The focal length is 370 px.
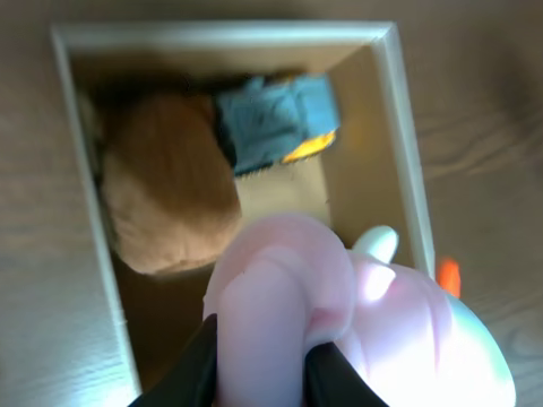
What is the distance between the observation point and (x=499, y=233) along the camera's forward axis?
1.410 ft

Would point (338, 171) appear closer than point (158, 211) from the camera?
No

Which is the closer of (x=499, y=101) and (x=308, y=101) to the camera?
(x=308, y=101)

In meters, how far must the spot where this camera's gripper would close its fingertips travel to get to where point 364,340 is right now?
0.035

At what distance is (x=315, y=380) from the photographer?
0.064m

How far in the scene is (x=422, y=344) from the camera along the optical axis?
0.113 meters

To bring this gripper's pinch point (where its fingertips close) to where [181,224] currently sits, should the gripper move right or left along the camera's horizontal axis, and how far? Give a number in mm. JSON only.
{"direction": "left", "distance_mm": 45}

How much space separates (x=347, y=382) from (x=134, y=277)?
0.729 ft

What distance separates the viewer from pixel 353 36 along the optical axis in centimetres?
22.6

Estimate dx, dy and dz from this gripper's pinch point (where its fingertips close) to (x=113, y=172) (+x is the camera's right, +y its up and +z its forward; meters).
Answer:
(-0.076, 0.050, 0.090)

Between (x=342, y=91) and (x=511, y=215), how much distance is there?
0.303m

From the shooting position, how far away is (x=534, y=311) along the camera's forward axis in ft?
1.478

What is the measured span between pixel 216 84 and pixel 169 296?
0.154 metres

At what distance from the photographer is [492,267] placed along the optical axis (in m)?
0.423

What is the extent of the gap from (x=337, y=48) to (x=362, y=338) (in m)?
0.191

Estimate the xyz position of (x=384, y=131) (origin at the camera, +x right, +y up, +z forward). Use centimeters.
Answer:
(7.3, 4.7, 24.3)

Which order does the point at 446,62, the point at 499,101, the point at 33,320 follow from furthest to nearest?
the point at 499,101, the point at 446,62, the point at 33,320

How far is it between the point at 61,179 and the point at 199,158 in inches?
4.37

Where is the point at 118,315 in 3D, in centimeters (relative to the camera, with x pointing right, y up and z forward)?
(-10.7, -7.8, 25.0)

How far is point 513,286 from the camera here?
0.436 m

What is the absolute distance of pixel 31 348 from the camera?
22.9 centimetres

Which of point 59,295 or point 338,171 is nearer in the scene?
point 59,295

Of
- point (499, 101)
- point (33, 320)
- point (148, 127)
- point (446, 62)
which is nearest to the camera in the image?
point (148, 127)

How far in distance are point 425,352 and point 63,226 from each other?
227mm

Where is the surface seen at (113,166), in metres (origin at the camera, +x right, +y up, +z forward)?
(-0.082, 0.019, 0.185)

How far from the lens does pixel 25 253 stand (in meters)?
0.229

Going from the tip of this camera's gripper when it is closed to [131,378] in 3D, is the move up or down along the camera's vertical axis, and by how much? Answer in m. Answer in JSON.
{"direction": "down", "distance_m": 0.090}
